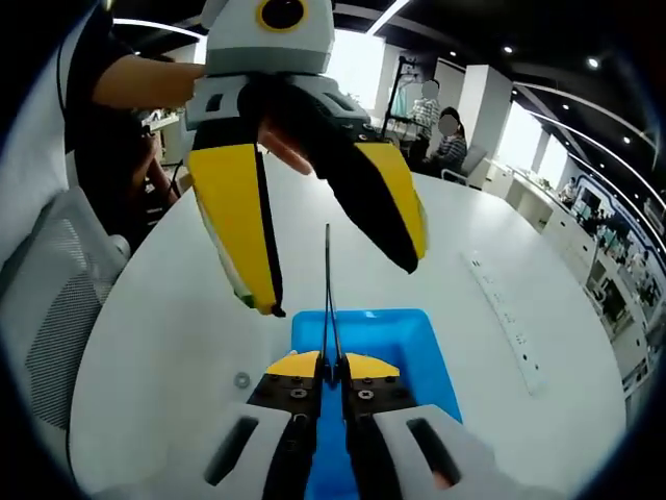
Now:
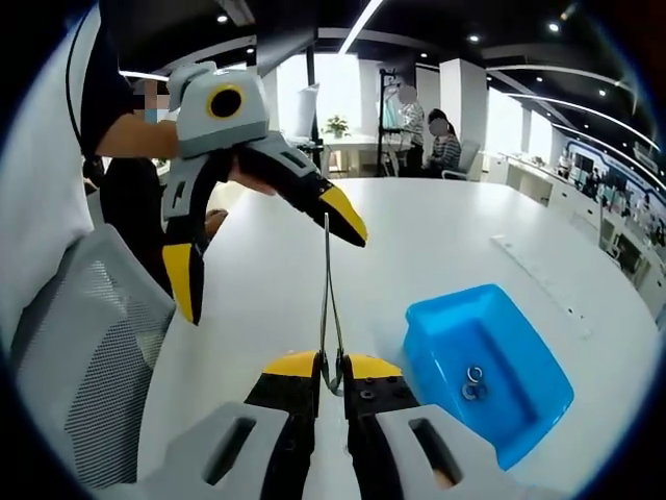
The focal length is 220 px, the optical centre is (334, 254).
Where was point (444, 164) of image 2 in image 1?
[447, 162]
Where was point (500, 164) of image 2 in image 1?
[504, 176]
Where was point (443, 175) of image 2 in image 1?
[443, 174]
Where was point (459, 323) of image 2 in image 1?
[373, 342]
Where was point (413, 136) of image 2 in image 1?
[421, 129]
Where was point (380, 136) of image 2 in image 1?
[385, 122]
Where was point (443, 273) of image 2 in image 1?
[384, 280]
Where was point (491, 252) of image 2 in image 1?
[453, 267]
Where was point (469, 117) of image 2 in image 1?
[485, 123]
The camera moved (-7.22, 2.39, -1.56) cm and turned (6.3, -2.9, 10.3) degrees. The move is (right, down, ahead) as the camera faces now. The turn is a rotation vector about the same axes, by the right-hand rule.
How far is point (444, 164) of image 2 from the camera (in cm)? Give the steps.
Same point in image 1: (447, 162)
Lens distortion: too large to triangulate
Depth ≈ 176.9 cm
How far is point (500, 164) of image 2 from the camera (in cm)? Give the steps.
Same point in image 1: (504, 176)
Lens distortion: too large to triangulate
Depth ≈ 212.2 cm
